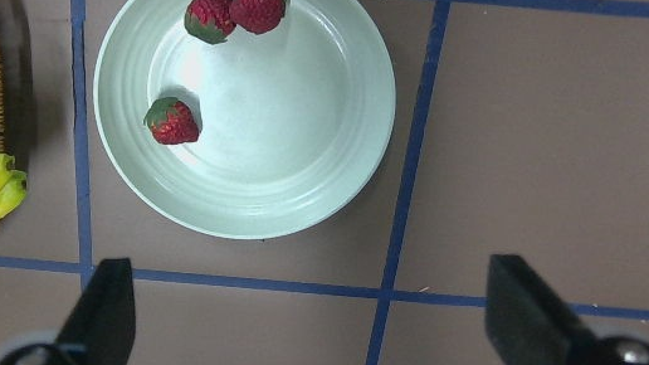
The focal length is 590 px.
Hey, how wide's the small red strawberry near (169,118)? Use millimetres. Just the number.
29
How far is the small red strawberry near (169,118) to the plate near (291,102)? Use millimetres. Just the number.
83
